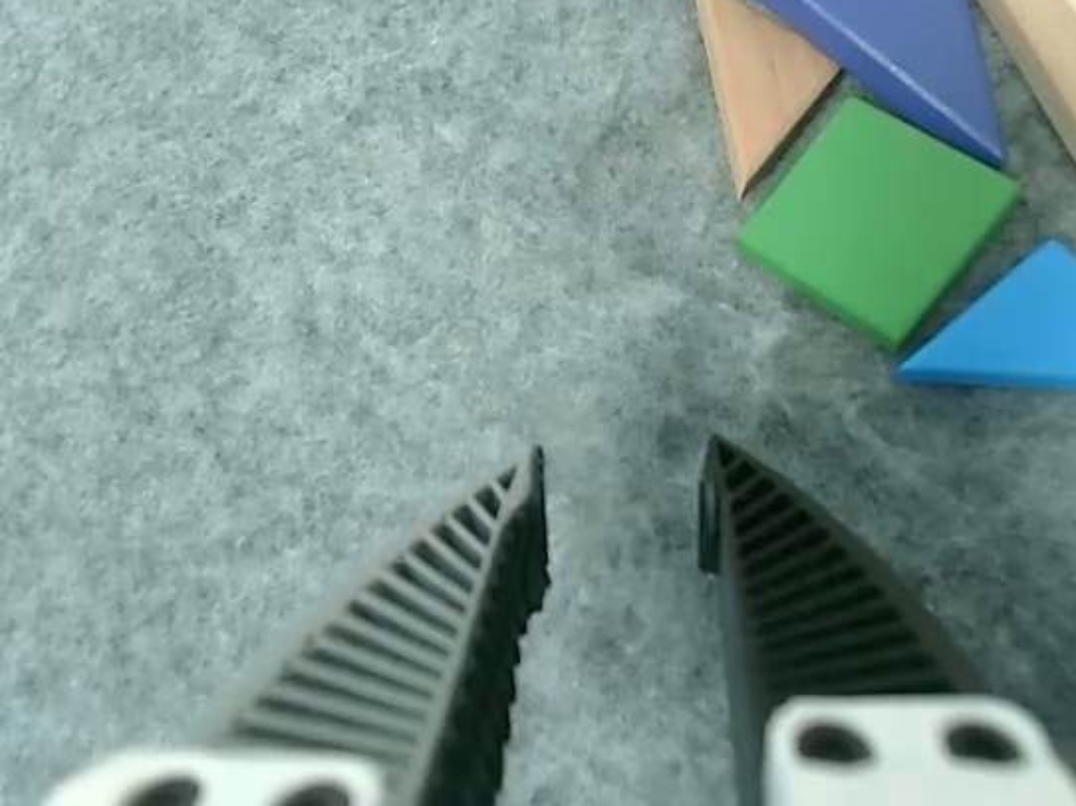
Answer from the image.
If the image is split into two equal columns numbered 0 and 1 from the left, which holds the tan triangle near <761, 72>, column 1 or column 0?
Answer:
column 1
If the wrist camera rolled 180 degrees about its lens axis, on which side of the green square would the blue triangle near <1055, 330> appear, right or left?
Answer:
left
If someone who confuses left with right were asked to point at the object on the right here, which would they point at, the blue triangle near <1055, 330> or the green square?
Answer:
the green square
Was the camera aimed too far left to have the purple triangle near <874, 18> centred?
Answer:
yes
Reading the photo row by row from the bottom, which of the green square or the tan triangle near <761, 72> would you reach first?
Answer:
the green square
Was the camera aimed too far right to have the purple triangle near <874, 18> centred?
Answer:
no
